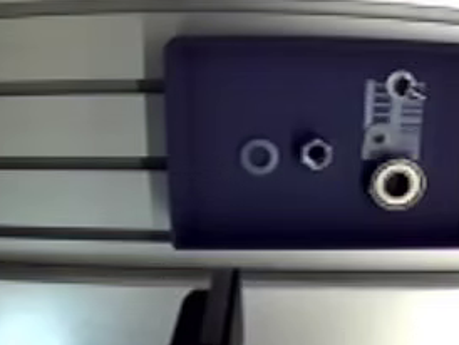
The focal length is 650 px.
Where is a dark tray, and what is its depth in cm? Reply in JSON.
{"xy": [283, 92], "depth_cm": 37.8}
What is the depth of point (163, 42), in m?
0.37
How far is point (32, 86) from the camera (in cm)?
38.0
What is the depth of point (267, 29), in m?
0.37
